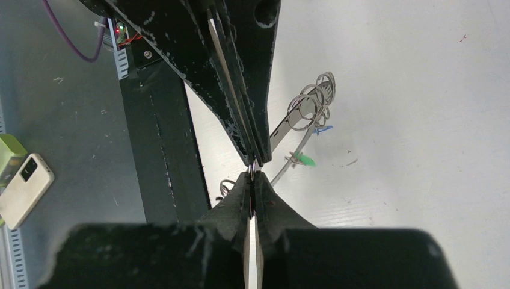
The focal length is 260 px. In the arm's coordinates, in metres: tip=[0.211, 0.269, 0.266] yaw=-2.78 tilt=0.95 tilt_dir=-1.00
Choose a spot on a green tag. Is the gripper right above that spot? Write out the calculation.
Green tag: pixel (307, 160)
Where the gripper would land: (303, 165)
Gap right in the picture: about 0.006 m
Gap up in the picture: about 0.007 m
Picture right, in the arm's axes = (cos(yaw), sin(yaw)) = (cos(-2.78), sin(-2.78)) = (-0.935, -0.354)
Picture up, in the arm's axes = (-sin(yaw), cos(yaw)) = (0.354, -0.935)
Move = gap right * picture right + gap up * picture up = 0.006 * (-0.935, -0.354) + 0.007 * (0.354, -0.935) = (-0.003, -0.009) m
New position = tip + move = (0.211, 0.269) + (-0.003, -0.009) = (0.208, 0.260) m
Distance to move = sqrt((-0.003)^2 + (-0.009)^2) = 0.009 m
Lined up (within 0.02 m)? 0.009 < 0.02, so yes
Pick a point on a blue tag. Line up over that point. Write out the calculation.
Blue tag: pixel (323, 129)
Where the gripper would land: (303, 165)
Gap right in the picture: about 0.031 m
Gap up in the picture: about 0.053 m
Picture right, in the arm's axes = (cos(yaw), sin(yaw)) = (cos(-2.78), sin(-2.78)) = (-0.935, -0.354)
Picture up, in the arm's axes = (-sin(yaw), cos(yaw)) = (0.354, -0.935)
Move = gap right * picture right + gap up * picture up = 0.031 * (-0.935, -0.354) + 0.053 * (0.354, -0.935) = (-0.010, -0.061) m
New position = tip + move = (0.211, 0.269) + (-0.010, -0.061) = (0.201, 0.208) m
Distance to move = sqrt((-0.010)^2 + (-0.061)^2) = 0.062 m
Lined up to begin with (within 0.02 m)? 0.062 >= 0.02, so no
